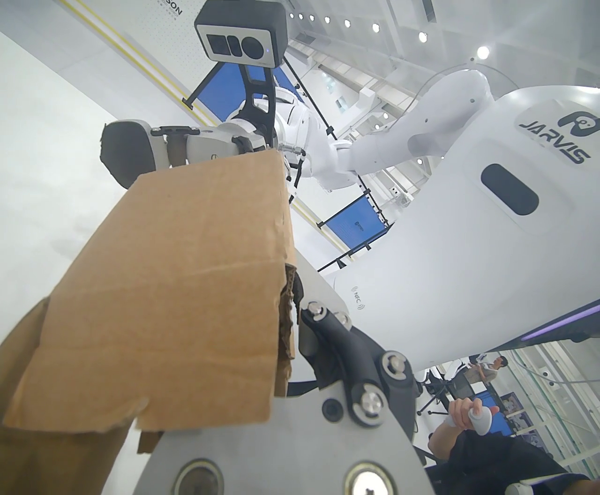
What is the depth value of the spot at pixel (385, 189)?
15.4 ft
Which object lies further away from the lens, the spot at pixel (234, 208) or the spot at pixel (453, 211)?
the spot at pixel (453, 211)
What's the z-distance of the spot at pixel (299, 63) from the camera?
16.5 ft
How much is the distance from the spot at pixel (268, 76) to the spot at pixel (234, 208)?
0.7 ft
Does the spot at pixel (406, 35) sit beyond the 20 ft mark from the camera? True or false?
false
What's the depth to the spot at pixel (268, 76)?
0.7 ft
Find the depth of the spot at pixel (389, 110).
16.9 ft
